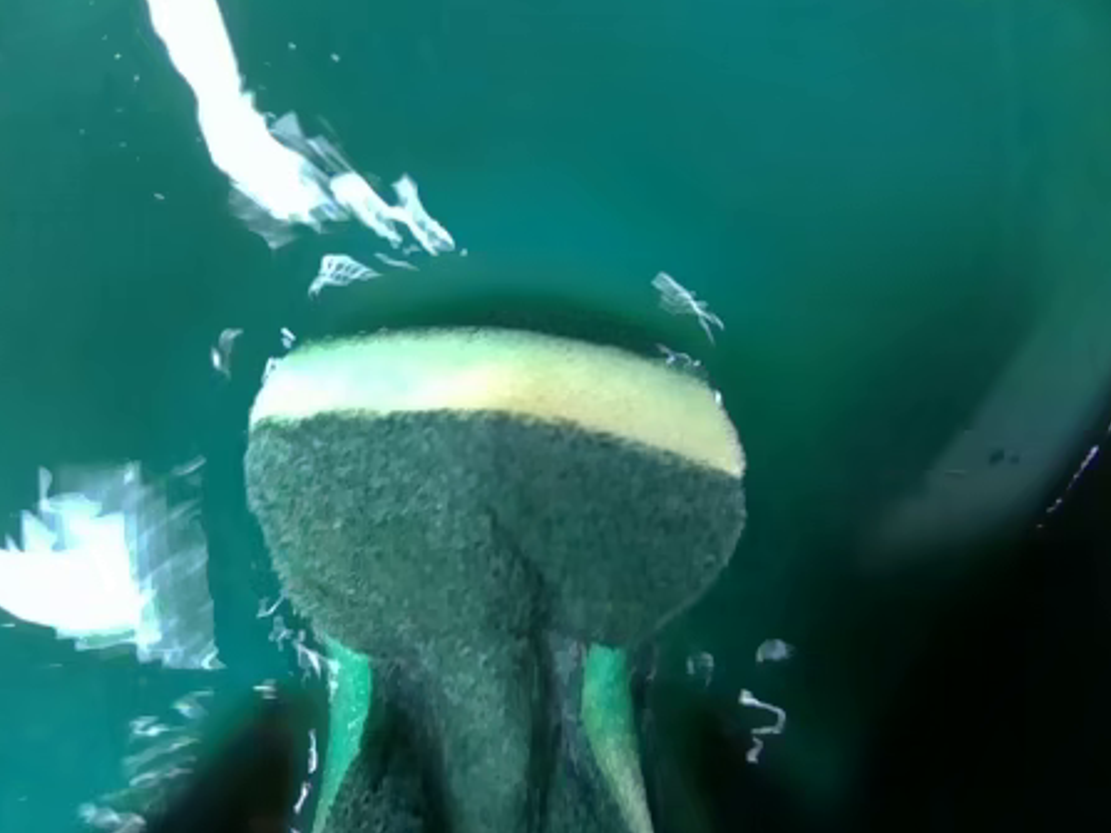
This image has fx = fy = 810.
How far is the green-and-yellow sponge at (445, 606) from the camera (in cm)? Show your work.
Real span ≈ 4.4 cm
Edge pixels: (292, 606), (692, 606)
Span in pixels = 692 − 292 = 400 px
Distance from the camera = focal length × real span / span in pixels = 810 × 4.4 / 400 = 8.9 cm
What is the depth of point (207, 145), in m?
0.10
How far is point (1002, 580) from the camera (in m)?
0.11
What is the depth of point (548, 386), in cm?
8.2
